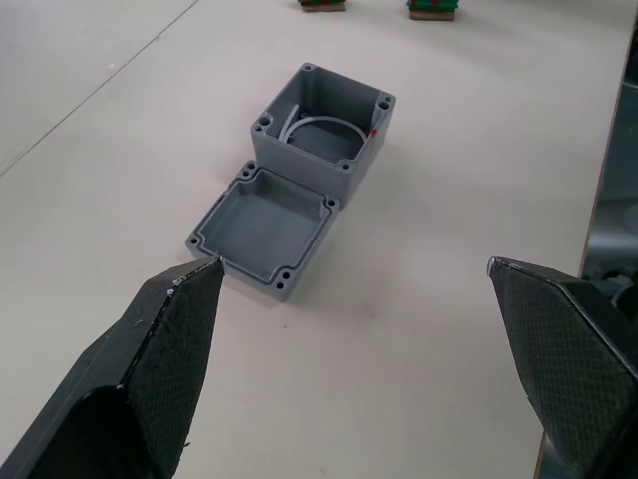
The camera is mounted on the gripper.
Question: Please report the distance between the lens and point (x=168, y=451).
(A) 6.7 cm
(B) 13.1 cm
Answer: (A) 6.7 cm

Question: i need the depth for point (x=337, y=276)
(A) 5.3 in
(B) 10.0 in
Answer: (B) 10.0 in

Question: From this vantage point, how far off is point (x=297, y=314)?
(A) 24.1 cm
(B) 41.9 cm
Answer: (A) 24.1 cm

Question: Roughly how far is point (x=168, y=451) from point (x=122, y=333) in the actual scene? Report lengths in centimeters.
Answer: 2.3 cm

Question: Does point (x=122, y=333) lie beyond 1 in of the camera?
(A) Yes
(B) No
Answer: (A) Yes

